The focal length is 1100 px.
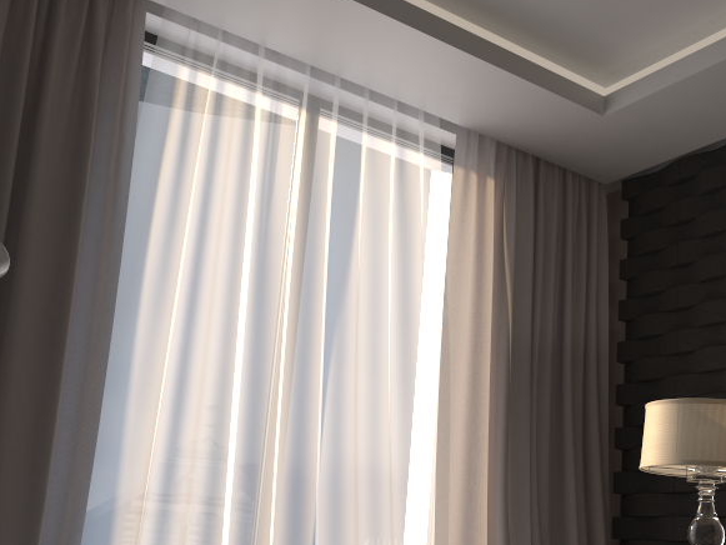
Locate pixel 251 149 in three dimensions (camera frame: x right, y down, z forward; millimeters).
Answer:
(-406, -455, 4123)

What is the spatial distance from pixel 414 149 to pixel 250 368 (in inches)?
47.9

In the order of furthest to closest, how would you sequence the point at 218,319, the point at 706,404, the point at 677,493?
the point at 677,493 → the point at 218,319 → the point at 706,404

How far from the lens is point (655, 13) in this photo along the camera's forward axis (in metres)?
4.03

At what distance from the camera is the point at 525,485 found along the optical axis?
4616 mm

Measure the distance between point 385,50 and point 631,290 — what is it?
68.6 inches

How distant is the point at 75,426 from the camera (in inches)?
138

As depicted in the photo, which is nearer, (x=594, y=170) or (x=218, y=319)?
(x=218, y=319)

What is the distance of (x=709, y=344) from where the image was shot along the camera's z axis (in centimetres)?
455

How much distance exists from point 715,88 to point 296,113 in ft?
5.34

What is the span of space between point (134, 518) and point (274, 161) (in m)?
1.40

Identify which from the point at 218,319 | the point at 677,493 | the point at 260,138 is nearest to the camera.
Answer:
the point at 218,319

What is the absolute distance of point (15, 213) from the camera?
11.8 feet

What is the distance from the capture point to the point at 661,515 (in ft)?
15.0

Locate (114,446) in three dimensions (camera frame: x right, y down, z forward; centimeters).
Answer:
(-81, 57, 368)

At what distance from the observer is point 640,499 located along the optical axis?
4.69 meters

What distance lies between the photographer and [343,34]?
160 inches

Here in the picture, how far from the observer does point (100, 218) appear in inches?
145

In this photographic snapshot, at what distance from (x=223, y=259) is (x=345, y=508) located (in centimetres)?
104

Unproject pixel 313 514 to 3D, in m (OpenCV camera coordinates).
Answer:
(-0.18, 0.88, 4.03)

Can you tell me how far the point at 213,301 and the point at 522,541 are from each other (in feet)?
5.49

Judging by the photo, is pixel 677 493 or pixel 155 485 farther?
pixel 677 493

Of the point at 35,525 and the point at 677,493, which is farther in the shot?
the point at 677,493
